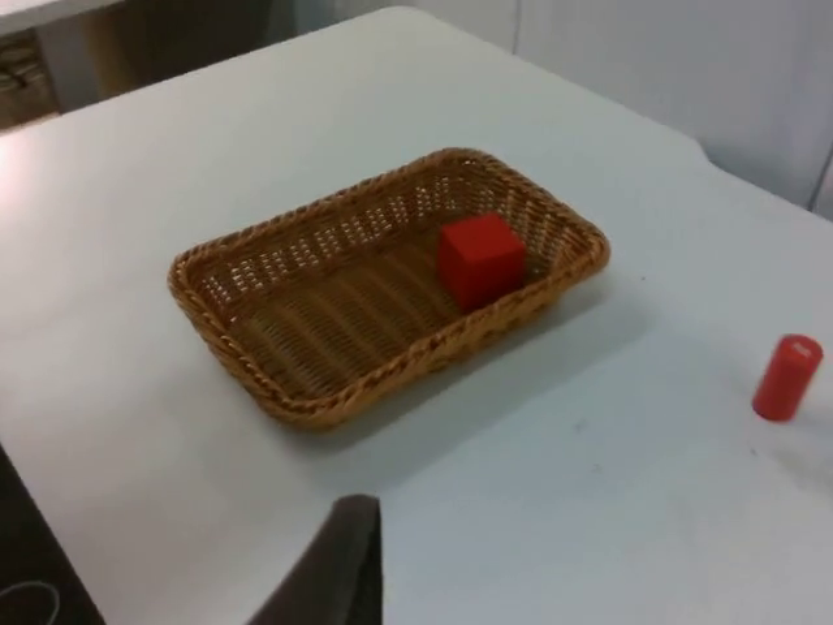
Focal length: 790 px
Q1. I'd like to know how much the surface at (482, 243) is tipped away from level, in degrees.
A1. 1°

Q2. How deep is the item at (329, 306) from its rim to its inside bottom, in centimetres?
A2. 5.1 cm

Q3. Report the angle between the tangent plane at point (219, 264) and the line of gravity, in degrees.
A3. 14°

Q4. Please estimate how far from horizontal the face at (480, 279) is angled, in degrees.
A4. 88°

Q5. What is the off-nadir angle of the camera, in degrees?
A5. 48°

